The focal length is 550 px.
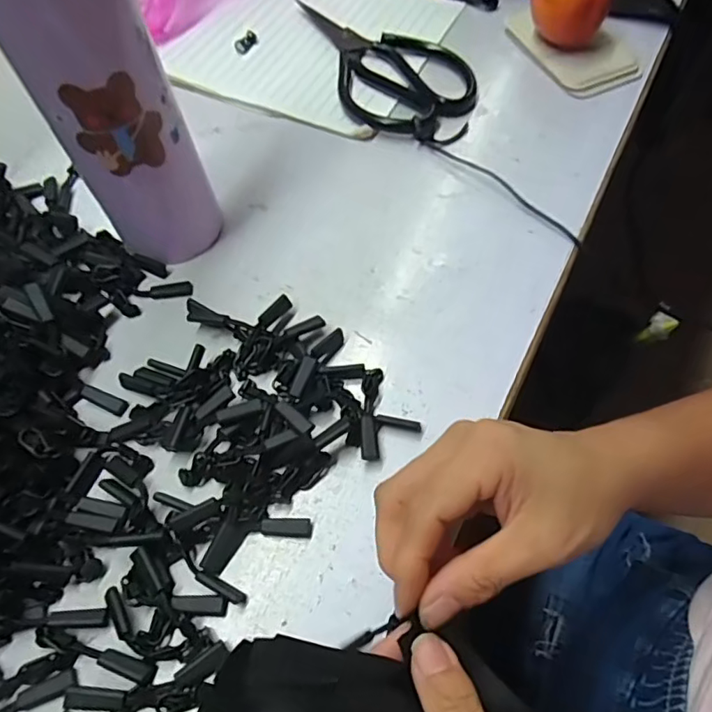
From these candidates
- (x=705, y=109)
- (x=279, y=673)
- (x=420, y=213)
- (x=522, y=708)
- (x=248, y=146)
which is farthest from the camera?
(x=705, y=109)

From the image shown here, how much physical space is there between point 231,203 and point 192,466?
19.1cm

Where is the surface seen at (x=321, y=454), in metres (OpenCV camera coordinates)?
(-0.017, 0.052, 0.279)

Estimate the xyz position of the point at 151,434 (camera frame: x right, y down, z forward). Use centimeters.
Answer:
(-10.6, 4.4, 29.6)

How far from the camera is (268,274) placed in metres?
0.357

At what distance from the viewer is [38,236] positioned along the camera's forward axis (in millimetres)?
373

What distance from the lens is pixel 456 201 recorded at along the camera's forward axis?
0.378 m

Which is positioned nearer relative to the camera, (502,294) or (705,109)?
(502,294)

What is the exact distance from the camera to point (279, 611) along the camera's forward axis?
246 millimetres

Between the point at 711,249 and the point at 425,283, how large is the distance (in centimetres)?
215.7

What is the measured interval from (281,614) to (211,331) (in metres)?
0.167

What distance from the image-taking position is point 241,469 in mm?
285

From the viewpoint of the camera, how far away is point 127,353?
13.08 inches

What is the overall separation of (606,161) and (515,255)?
0.354 feet

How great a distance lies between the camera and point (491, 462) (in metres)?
0.197

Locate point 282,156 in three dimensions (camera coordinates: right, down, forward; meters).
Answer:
(-0.049, -0.136, 0.413)

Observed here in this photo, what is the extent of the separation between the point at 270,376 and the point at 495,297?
143 mm

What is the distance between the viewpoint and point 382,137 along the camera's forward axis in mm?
414

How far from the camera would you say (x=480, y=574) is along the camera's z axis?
194 mm

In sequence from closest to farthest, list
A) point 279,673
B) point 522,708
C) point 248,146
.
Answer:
point 279,673 → point 522,708 → point 248,146

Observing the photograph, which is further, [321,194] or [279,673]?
[321,194]

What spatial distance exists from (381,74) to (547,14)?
4.93 inches

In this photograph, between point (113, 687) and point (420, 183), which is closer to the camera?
point (113, 687)
